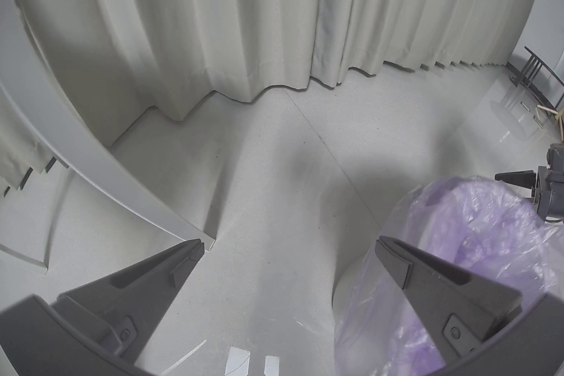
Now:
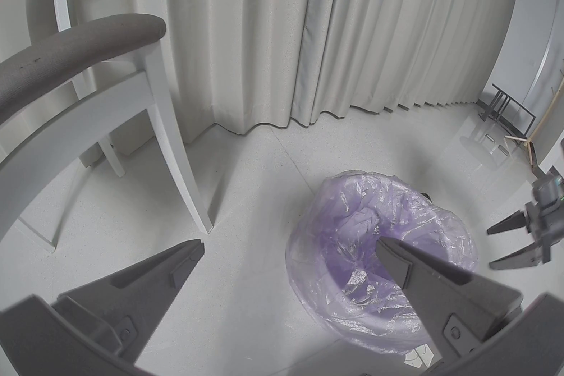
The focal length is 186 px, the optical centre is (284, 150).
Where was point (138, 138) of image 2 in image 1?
[119, 122]
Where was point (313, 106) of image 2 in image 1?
[341, 60]
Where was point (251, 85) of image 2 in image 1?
[254, 34]
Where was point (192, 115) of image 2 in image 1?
[179, 84]
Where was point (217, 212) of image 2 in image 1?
[222, 213]
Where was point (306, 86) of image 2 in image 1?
[331, 33]
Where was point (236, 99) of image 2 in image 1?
[236, 55]
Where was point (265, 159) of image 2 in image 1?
[281, 134]
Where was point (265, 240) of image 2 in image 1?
[287, 253]
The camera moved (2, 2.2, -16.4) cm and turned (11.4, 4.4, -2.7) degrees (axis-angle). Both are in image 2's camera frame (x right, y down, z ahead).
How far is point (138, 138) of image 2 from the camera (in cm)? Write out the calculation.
Same point in image 1: (119, 122)
Lens distortion: too large to triangulate
Estimated depth ≈ 55.5 cm
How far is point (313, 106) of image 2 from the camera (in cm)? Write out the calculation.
Same point in image 1: (341, 60)
Lens distortion: too large to triangulate
Estimated depth ≈ 74.8 cm
